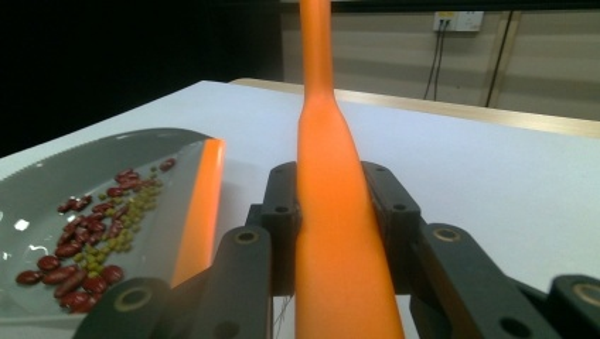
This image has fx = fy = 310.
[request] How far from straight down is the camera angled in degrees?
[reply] 58
